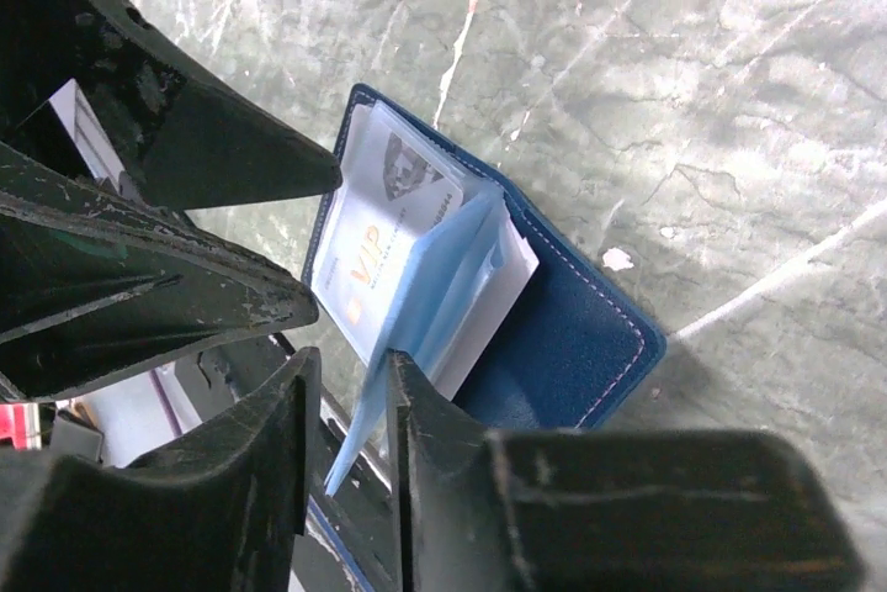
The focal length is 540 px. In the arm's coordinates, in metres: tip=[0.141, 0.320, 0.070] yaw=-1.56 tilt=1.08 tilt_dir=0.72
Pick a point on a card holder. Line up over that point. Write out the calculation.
Card holder: at (577, 348)
Spot straight below the gripper: (478, 335)
Gap right in the picture ~ 0.033 m
Gap up in the picture ~ 0.000 m
Picture right, in the arm's axes = (cos(yaw), sin(yaw)) = (cos(-1.56), sin(-1.56)) = (0.011, -1.000)
Picture up, in the arm's axes = (-sin(yaw), cos(yaw)) = (1.000, 0.011)
Move = gap right * picture right + gap up * picture up = 0.033 * (0.011, -1.000) + 0.000 * (1.000, 0.011) = (0.000, -0.033) m
New position = tip + move = (0.141, 0.320) + (0.000, -0.033) = (0.141, 0.287) m
Distance to move = sqrt(0.000**2 + (-0.033)**2) = 0.033 m
Lined up already (within 0.02 m)? 0.033 >= 0.02, so no
